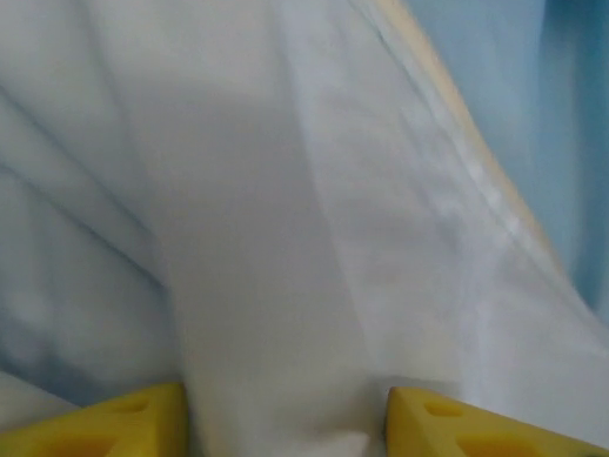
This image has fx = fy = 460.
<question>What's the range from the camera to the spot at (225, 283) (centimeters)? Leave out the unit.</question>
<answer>8.8</answer>
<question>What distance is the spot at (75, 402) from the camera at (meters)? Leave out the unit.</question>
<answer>0.085</answer>
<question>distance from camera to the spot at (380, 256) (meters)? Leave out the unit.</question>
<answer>0.099</answer>
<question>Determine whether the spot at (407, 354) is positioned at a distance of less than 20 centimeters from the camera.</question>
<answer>yep</answer>
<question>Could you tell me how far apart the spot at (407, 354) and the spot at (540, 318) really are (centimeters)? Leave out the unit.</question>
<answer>4.4</answer>
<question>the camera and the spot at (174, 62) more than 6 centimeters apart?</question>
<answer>yep</answer>
